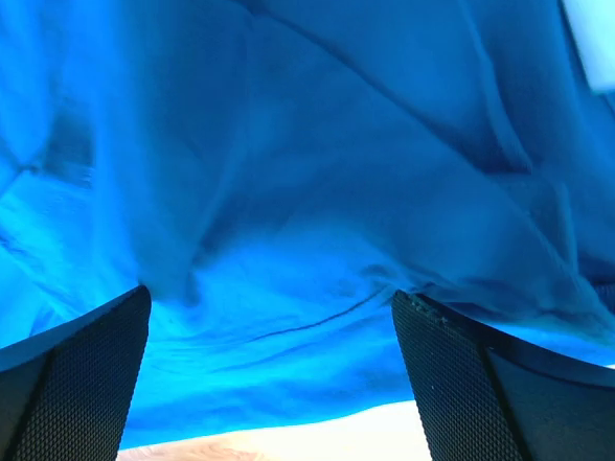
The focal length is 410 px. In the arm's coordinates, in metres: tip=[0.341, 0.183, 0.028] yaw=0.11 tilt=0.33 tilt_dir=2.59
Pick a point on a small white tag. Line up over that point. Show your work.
Small white tag: pixel (590, 15)
Going straight down, the gripper lands at: (273, 298)
Error right in the image ≈ 0.069 m
Error up in the image ≈ 0.094 m
Image right, in the arm's axes = (cos(yaw), sin(yaw)) = (cos(0.11), sin(0.11)) = (0.994, 0.110)
Image up, in the arm's axes = (-sin(yaw), cos(yaw)) = (-0.110, 0.994)
Move = error right × image right + error up × image up = 0.069 × (0.994, 0.110) + 0.094 × (-0.110, 0.994) = (0.058, 0.101) m
Target = tip + move = (0.341, 0.183) + (0.058, 0.101) = (0.399, 0.284) m
Length of the move = √(0.058² + 0.101²) = 0.116 m
Lined up already (within 0.02 m)? 0.116 ≥ 0.02, so no
